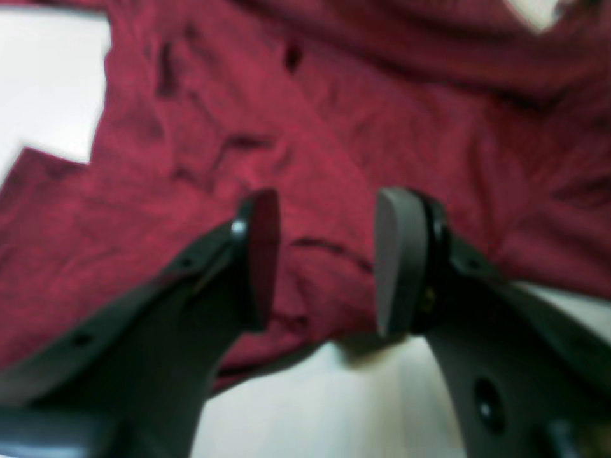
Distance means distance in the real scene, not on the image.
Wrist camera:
* **the spot at (259, 203) / the spot at (57, 113) distance:** 0.199 m.
* **the spot at (259, 203) depth (from camera):** 0.100 m.
* **d(the spot at (172, 331), the spot at (380, 161)):** 0.180 m.
